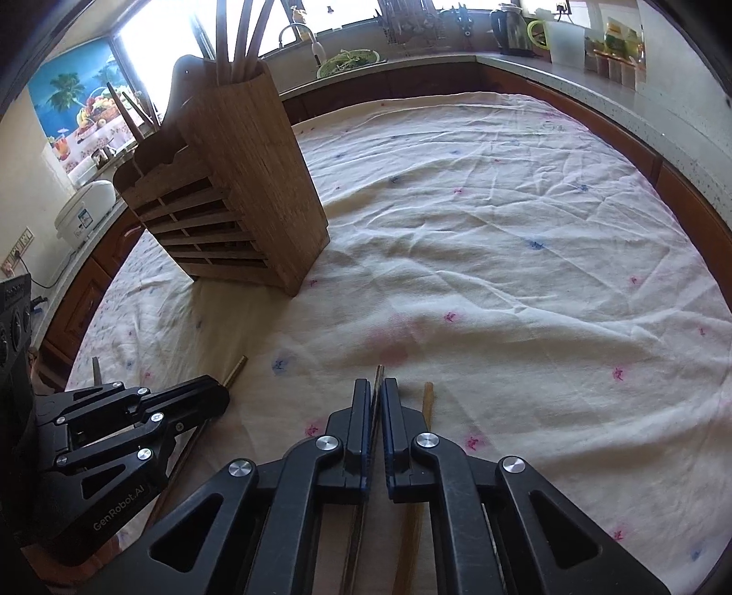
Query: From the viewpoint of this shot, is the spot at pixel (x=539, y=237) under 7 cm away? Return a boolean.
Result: false
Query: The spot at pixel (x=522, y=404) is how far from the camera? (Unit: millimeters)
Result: 106 mm
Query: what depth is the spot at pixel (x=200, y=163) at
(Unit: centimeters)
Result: 10.3 cm
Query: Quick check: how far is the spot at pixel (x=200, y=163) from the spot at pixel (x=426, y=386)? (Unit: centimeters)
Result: 15.2 cm
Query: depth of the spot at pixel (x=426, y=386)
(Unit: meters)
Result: 0.123 m
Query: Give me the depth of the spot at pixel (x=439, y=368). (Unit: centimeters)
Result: 12.7 cm
